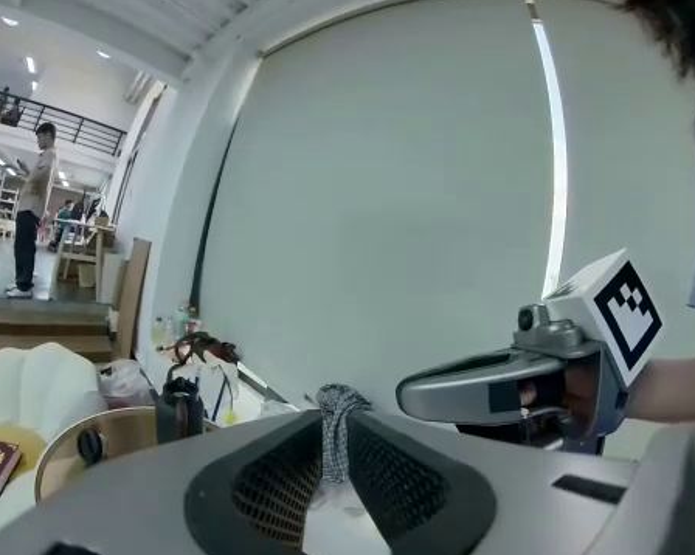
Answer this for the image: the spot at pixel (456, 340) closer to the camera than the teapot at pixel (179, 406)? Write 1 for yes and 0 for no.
0
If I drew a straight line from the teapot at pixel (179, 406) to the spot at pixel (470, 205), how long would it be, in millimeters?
Roughly 937 mm
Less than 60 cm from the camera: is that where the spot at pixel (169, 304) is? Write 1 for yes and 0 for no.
0
